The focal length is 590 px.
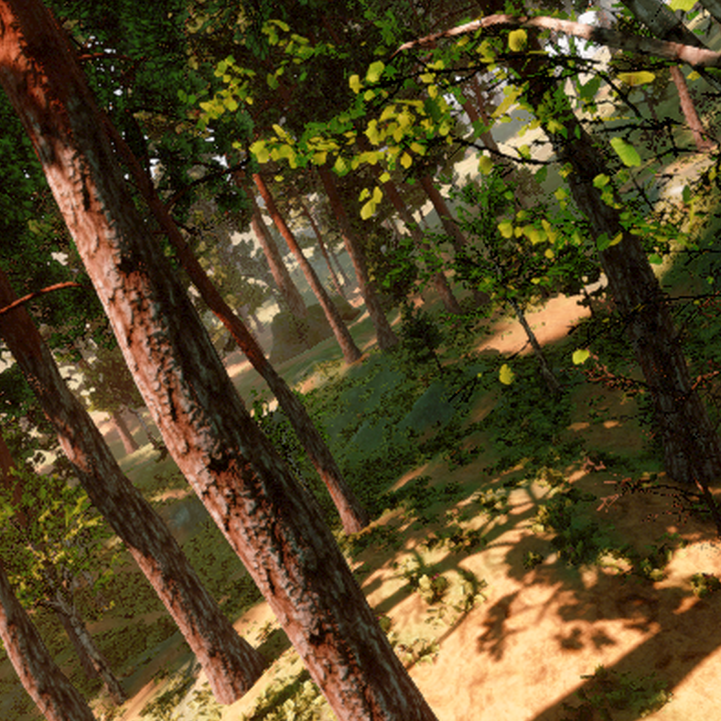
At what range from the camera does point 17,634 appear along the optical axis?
10561mm

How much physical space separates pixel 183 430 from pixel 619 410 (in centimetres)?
1413

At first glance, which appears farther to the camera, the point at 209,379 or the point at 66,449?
the point at 66,449

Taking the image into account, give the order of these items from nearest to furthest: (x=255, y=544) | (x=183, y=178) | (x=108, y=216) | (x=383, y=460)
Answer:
1. (x=108, y=216)
2. (x=255, y=544)
3. (x=183, y=178)
4. (x=383, y=460)

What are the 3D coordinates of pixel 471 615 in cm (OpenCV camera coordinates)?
(223, 519, 1205)

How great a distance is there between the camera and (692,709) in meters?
8.48

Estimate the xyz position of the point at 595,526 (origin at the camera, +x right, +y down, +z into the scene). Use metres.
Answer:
(5.13, 3.63, 13.04)

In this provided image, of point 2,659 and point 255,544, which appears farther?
point 2,659

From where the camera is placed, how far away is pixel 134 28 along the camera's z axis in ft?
38.0

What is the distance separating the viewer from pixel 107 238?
6.46 m

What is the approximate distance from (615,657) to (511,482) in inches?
253

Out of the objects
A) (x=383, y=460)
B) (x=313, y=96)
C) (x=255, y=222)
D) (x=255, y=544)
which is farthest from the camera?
(x=255, y=222)

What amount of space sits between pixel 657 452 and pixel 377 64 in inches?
514

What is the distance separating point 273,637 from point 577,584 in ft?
25.3

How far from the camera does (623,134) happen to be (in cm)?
5003

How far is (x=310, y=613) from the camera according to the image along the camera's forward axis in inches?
280

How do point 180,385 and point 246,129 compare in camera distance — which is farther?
point 246,129

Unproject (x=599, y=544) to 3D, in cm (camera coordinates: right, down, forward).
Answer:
(500, 386, 1251)

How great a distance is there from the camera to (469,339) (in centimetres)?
3053

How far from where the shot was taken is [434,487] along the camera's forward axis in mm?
17989

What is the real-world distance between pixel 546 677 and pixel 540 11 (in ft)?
35.3

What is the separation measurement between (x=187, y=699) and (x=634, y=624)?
36.6 ft

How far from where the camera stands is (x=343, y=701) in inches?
294
